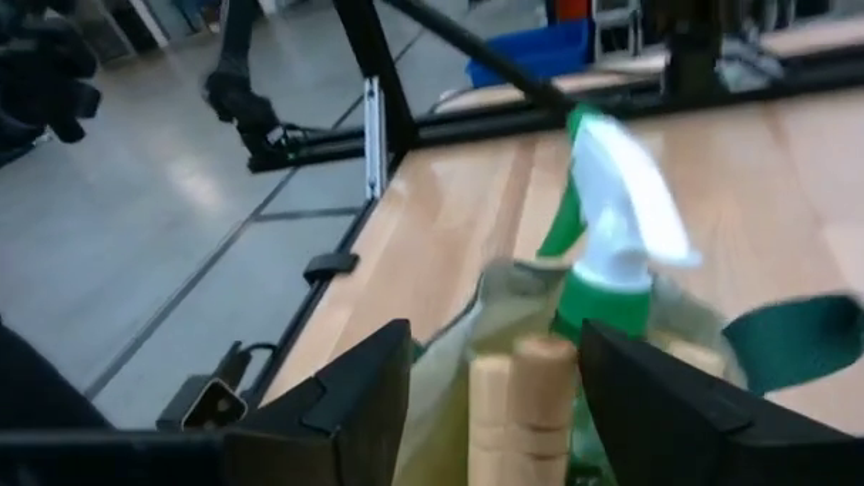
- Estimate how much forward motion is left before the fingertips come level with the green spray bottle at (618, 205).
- I'd say 46 mm.
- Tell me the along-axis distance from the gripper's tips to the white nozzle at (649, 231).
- 30 mm forward.
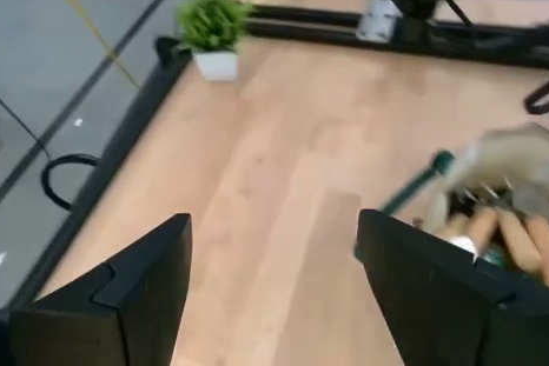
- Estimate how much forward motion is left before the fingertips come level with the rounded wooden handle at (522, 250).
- I'd say 150 mm.
